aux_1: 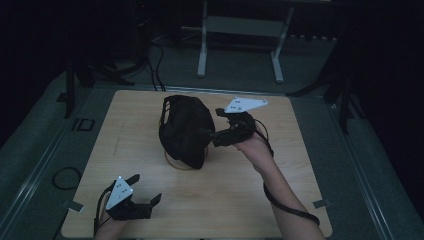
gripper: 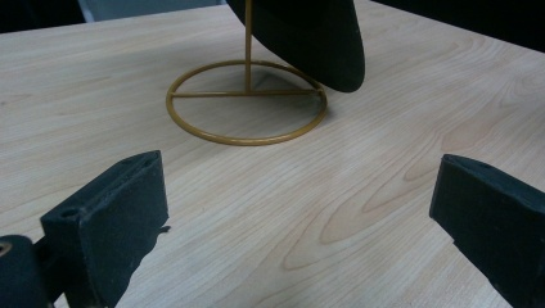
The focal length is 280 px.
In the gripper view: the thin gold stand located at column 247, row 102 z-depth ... 27.4 centimeters.
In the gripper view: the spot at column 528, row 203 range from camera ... 6.2 centimeters.
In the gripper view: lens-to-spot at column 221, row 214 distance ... 17.5 centimeters.
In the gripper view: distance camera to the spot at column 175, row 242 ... 15.9 centimeters.
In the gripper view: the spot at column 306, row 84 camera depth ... 30.7 centimeters.
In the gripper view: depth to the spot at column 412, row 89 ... 31.7 centimeters.
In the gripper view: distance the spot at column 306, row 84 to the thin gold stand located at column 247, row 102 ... 7.5 centimeters.
